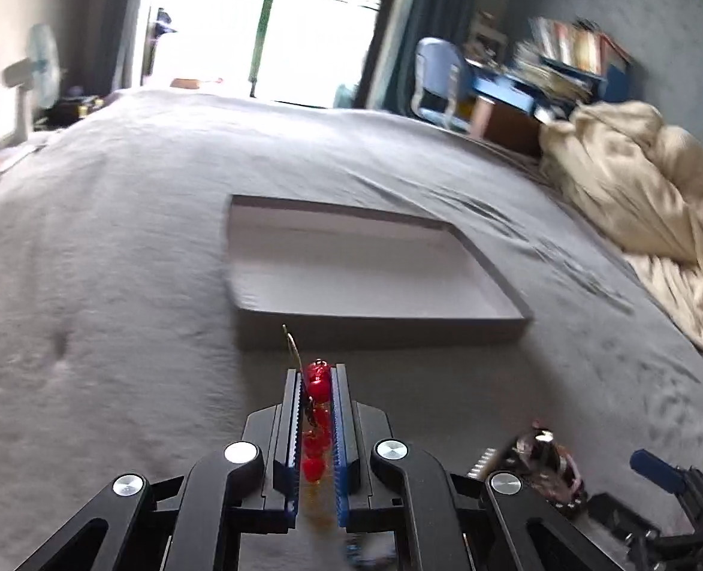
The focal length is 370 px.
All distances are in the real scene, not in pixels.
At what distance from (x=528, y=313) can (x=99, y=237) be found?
1.454ft

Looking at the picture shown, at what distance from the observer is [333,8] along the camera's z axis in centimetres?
211.0

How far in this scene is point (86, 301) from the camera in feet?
0.764

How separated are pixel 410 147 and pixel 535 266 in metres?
0.526

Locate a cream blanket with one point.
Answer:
(636, 182)

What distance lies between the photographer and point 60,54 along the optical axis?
4.453 ft

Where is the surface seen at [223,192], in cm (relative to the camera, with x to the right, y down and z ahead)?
(-16.3, -12.1, 44.7)

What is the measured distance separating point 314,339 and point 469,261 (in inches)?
10.44

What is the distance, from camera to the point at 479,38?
2037 millimetres

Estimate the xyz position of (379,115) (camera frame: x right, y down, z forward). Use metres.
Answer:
(0.095, -0.533, 1.077)

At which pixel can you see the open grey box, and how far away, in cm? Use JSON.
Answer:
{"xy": [379, 329], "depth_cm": 27.6}

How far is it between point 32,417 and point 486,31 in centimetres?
286.8

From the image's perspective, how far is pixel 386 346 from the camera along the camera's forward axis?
0.965ft

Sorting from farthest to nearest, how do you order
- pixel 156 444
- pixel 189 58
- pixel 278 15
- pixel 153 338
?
pixel 189 58 > pixel 278 15 > pixel 153 338 > pixel 156 444

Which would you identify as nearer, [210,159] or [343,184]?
[210,159]

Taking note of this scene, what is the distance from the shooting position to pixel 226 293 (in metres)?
0.296

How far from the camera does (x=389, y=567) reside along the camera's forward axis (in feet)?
0.479

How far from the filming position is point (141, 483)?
0.060 m

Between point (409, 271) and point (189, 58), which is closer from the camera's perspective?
point (409, 271)
